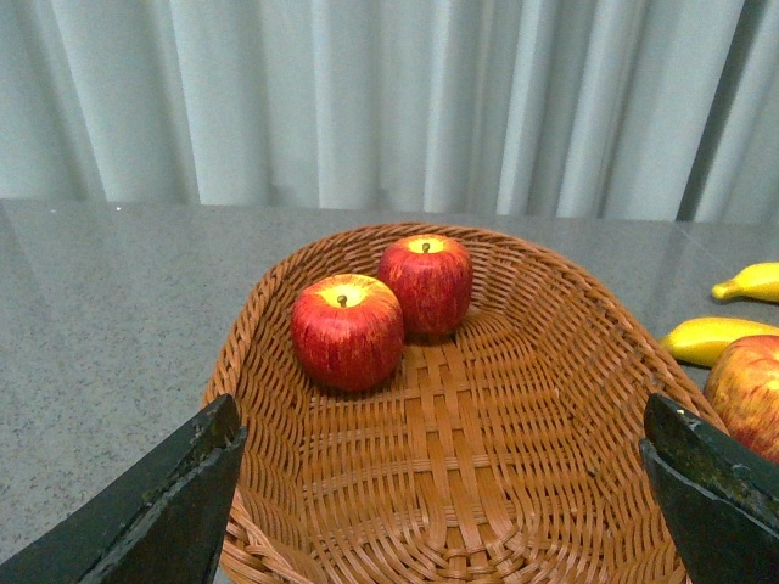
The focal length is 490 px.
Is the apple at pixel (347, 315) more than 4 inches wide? no
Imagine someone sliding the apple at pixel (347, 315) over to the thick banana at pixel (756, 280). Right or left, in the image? right
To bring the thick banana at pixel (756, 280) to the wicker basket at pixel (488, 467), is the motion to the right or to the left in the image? left
